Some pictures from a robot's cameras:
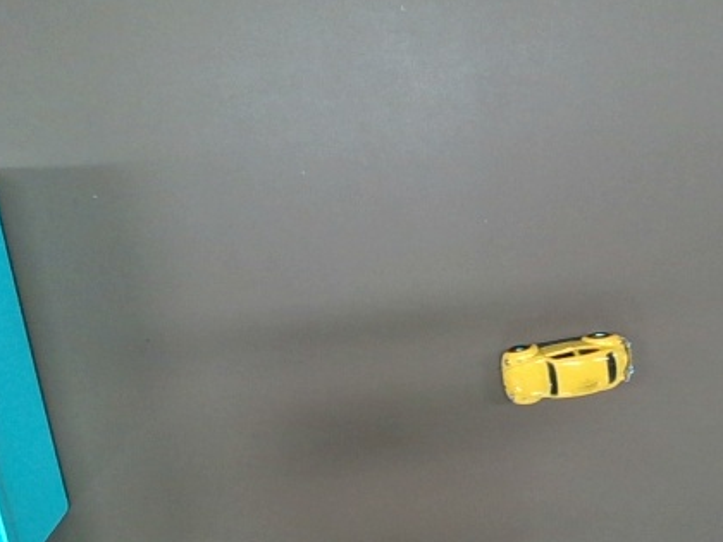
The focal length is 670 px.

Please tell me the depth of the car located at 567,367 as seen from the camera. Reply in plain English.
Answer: Looks like 51.4 cm.
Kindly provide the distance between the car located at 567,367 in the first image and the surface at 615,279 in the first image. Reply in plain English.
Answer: ~8.9 cm
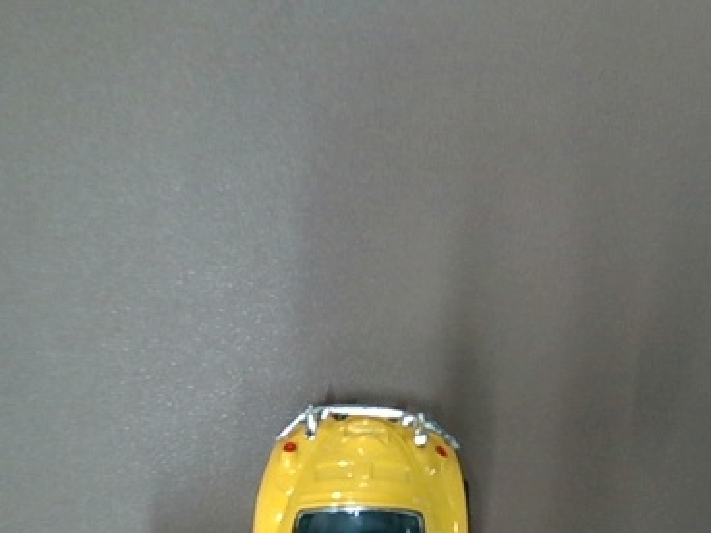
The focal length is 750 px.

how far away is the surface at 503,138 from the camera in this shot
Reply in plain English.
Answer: Maybe 17.4 cm.
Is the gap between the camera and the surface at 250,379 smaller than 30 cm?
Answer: Yes
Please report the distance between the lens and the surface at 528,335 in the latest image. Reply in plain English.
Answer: That's 17.0 cm.
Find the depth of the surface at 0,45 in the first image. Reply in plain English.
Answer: Somewhere near 54.6 cm.
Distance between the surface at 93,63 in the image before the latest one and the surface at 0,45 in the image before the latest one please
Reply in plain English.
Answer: Close to 6.9 cm.
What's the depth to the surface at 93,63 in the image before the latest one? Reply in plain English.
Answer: Estimated at 54.3 cm.
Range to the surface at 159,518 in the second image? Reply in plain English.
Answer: Looks like 17.3 cm.
